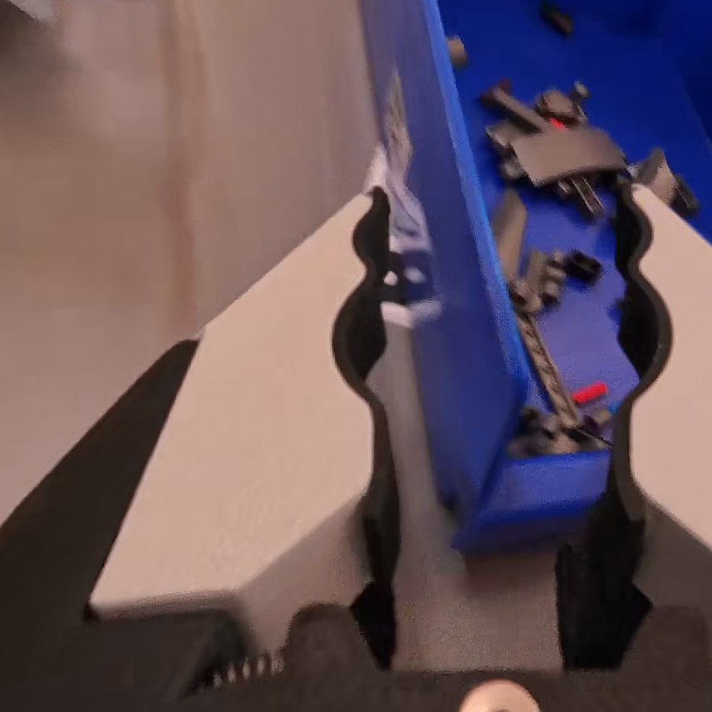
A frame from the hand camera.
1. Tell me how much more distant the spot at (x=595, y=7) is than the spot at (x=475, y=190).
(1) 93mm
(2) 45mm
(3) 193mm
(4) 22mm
3
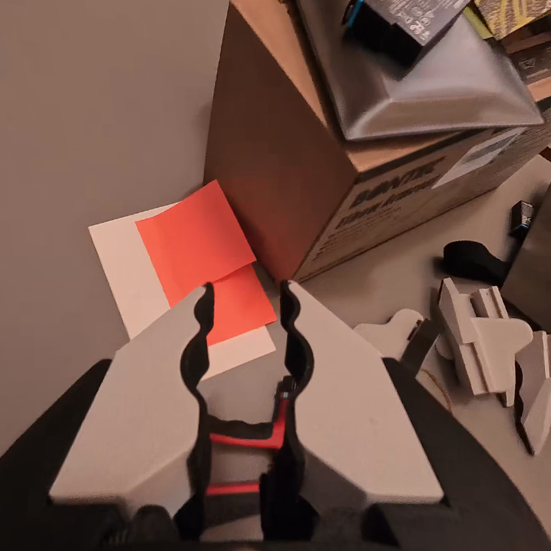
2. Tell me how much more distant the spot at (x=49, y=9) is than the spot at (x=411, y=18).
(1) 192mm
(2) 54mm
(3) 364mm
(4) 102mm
1
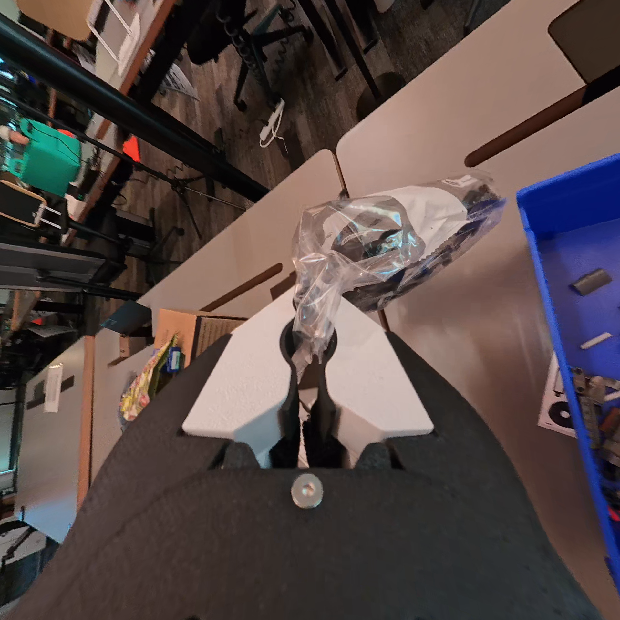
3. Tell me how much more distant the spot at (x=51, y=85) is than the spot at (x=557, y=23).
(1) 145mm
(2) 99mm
2
